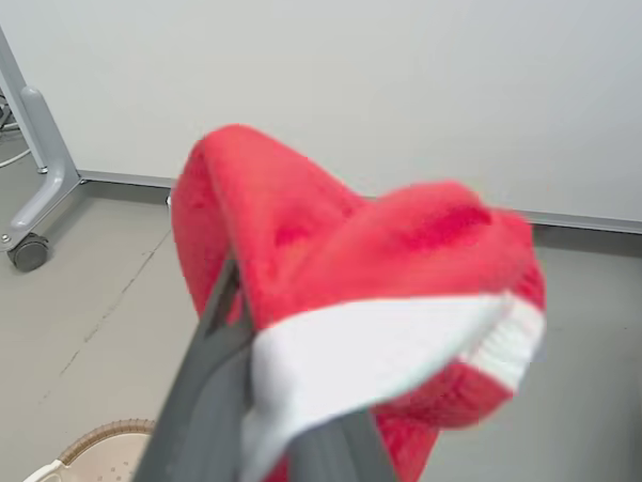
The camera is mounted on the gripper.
Report the depth value at point (178,329).
Roughly 0.714 meters

Could you work out the distance between point (18,161) and point (53,363)?
Roughly 0.602 meters

Say which is nearer to the lens: point (76,164) or point (637,172).
Point (637,172)

What's nearer the camera in this picture, point (92,283) or point (18,161)?
Point (92,283)

Compute the depth of point (46,82) in camera coordinates.
Roughly 0.781 meters

How much distance separates the camera from point (53,363)?
Roughly 0.683 meters

